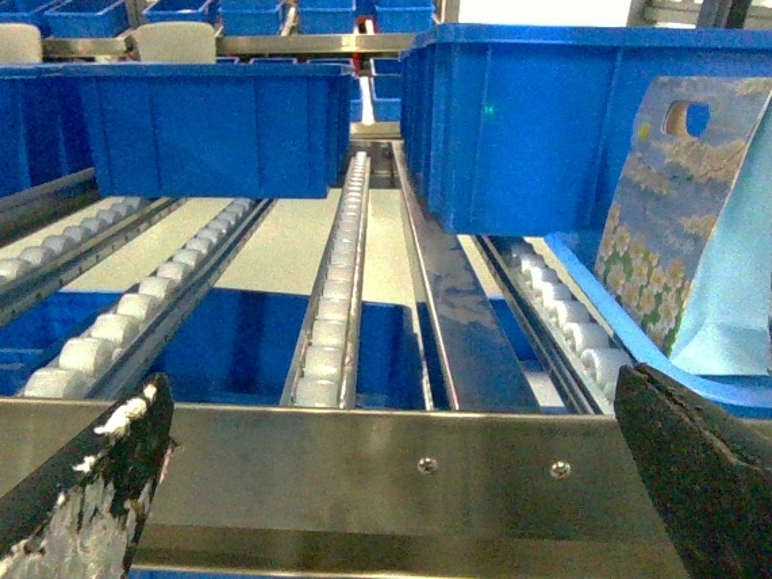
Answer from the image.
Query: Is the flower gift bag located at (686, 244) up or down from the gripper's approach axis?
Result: Down.
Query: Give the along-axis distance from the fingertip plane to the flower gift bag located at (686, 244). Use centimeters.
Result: 17 centimeters.
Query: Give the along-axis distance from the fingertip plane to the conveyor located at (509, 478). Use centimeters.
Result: 8 centimeters.
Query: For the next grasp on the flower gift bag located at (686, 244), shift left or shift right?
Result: Right.
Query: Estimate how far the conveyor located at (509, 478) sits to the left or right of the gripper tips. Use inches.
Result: 2 inches right.
